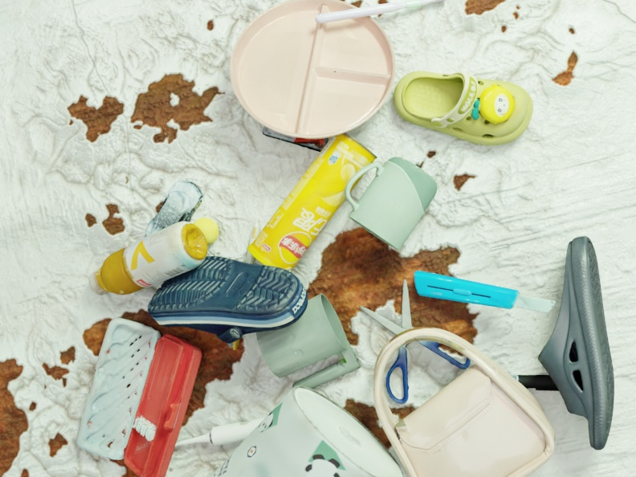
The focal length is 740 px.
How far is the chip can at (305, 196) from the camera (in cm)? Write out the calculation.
Opposite edges: (357, 142), (264, 265)
Real size parallel to the image plane: about 21.3 cm
Size in pixels = sqrt((357 - 264)^2 + (265 - 142)^2) = 154 px
Depth = focal length * real size / size in pixels = 740 * 21.3 / 154 = 102.4 cm
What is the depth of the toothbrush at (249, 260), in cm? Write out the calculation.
Opposite edges: (256, 219), (235, 349)
Real size parallel to the image plane: about 19.0 cm
Size in pixels = sqrt((256 - 235)^2 + (349 - 219)^2) = 132 px
Depth = focal length * real size / size in pixels = 740 * 19.0 / 132 = 106.5 cm
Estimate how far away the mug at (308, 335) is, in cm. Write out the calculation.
Opposite edges: (264, 361), (342, 326)
Real size parallel to the image plane: about 11.9 cm
Size in pixels = sqrt((342 - 264)^2 + (361 - 326)^2) = 85 px
Depth = focal length * real size / size in pixels = 740 * 11.9 / 85 = 103.6 cm
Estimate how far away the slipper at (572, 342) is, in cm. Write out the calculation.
Opposite edges: (572, 240), (602, 449)
Real size parallel to the image plane: about 27.5 cm
Size in pixels = sqrt((602 - 572)^2 + (449 - 240)^2) = 211 px
Depth = focal length * real size / size in pixels = 740 * 27.5 / 211 = 96.4 cm
